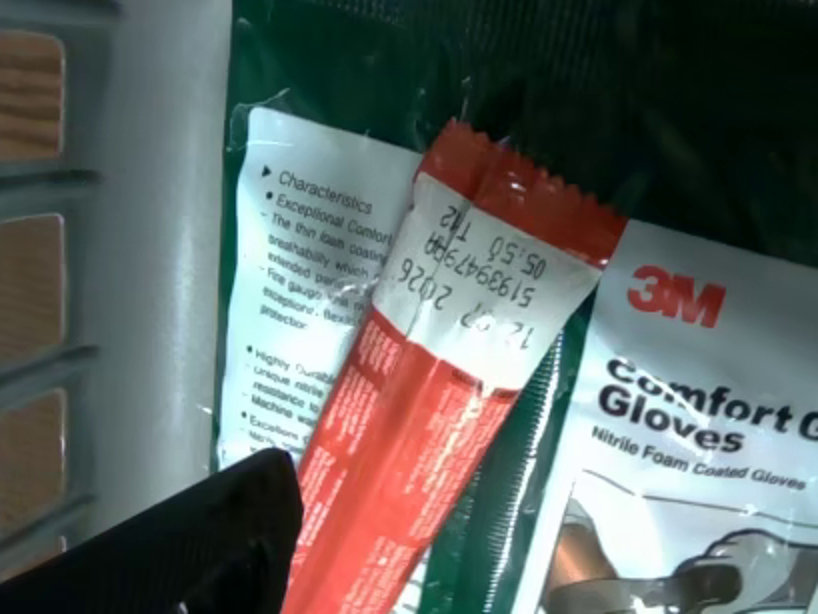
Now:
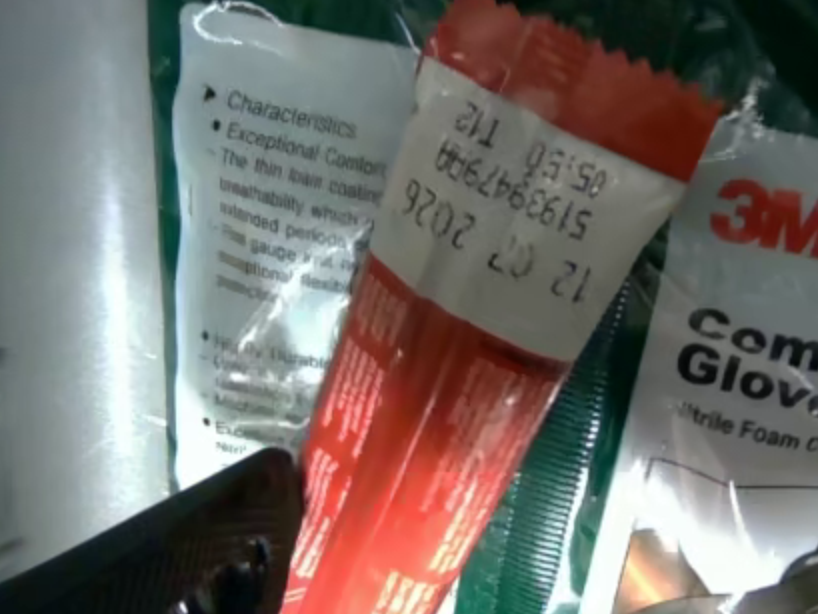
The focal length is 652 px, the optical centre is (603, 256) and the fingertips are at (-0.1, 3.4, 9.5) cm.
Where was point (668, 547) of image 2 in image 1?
[591, 538]
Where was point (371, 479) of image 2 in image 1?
[365, 464]
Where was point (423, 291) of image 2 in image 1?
[411, 336]
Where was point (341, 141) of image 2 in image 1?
[360, 215]
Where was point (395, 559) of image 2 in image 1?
[382, 527]
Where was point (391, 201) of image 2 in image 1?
[391, 270]
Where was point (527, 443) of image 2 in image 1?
[484, 447]
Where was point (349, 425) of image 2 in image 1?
[346, 429]
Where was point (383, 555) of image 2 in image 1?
[372, 523]
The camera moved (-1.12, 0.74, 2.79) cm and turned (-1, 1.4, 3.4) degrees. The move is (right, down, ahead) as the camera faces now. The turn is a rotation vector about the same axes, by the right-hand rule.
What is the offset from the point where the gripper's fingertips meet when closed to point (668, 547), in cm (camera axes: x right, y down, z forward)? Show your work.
Match in image 1: (591, 538)
Lens distortion: small
With the camera's turn undone = (591, 538) rotated by (1, -1.4, -3.4) degrees = (592, 525)
Shift in x = 592 - 668 = -76 px
Pixels from centre = 592 - 603 = -11 px
Depth = (focal length · move right - pixels from centre · move ahead) / shift = (652 · (-1.12) - (-11) · 2.79) / (-76) = (-730.24 - (-30.69)) / (-76) = -699.55 / (-76) = 9.2 cm
Right of the camera = (x - centre x) · depth / focal length = (668 - 603) · 9.2 / 652 = 0.9 cm
Down from the camera = (y - centre y) · depth / focal length = (547 - 256) · 9.2 / 652 = 4.1 cm
Offset = (right, down, depth) - fingertips = (0.9, 4.1, 9.2) - (-0.1, 3.4, 9.5) = (1.0, 0.7, -0.3) cm
Between the fingers? yes
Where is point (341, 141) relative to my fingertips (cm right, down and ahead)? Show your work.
Match in image 1: (360, 215)
Lens distortion: small
With the camera's turn undone = (360, 215) rotated by (1, -1.4, -3.4) degrees = (339, 218)
Shift in y = 218 - 141 = 77 px
Pixels from centre = 218 - 256 = -38 px
Depth = (focal length · move down - pixels from centre · move ahead) / shift = (652 · 0.74 - (-38) · 2.79) / 77 = (482.48 - (-106.02)) / 77 = 588.5 / 77 = 7.6 cm
Right of the camera = (x - centre x) · depth / focal length = (341 - 603) · 7.6 / 652 = -3.1 cm
Down from the camera = (y - centre y) · depth / focal length = (141 - 256) · 7.6 / 652 = -1.3 cm
Offset = (right, down, depth) - fingertips = (-3.1, -1.3, 7.6) - (-0.1, 3.4, 9.5) = (-3.0, -4.7, -1.9) cm
Between the fingers? no
